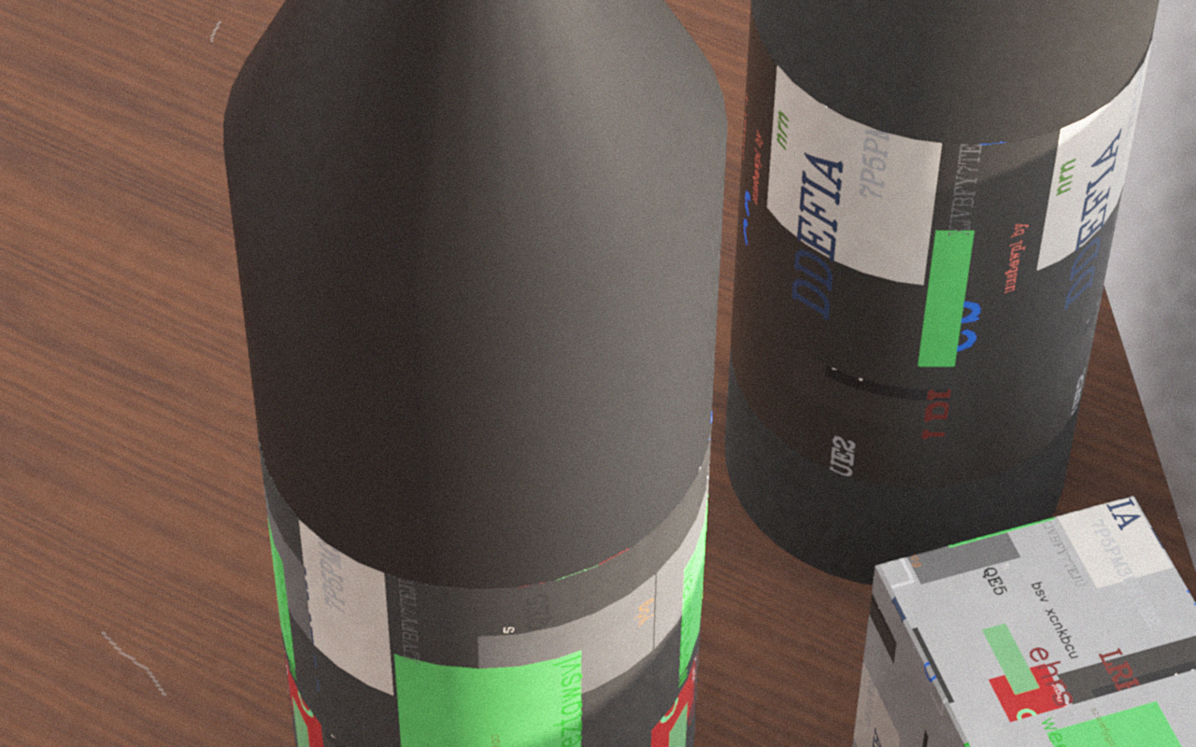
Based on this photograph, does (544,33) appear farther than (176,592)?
No

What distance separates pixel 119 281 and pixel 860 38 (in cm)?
27.2

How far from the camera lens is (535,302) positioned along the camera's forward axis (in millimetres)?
500

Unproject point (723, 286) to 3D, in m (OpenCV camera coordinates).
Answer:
(0.034, -0.024, 0.818)

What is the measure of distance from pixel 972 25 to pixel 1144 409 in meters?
0.21

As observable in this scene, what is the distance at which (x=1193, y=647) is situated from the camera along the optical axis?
2.134ft

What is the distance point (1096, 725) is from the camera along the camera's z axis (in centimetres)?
63.7

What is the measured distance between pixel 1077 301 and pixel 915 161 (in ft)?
0.24

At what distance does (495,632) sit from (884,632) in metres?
0.13

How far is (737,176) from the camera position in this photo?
0.85 metres

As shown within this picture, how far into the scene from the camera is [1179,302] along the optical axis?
748mm

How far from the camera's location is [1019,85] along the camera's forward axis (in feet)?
2.04

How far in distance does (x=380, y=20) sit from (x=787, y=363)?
24.4 cm

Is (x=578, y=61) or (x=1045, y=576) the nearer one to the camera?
(x=578, y=61)

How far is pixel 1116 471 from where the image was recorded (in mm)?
777

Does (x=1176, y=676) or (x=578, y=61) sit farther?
(x=1176, y=676)

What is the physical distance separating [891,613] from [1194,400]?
0.12 metres

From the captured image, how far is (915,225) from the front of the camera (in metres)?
0.65

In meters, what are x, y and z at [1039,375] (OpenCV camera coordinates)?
(0.103, 0.001, 0.703)

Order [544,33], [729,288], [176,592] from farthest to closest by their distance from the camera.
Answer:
[729,288], [176,592], [544,33]

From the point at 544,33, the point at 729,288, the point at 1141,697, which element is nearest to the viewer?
the point at 544,33

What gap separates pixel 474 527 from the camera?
0.54m

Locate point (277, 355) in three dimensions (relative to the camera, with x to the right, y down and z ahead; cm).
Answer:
(-5.7, -0.3, 53.4)
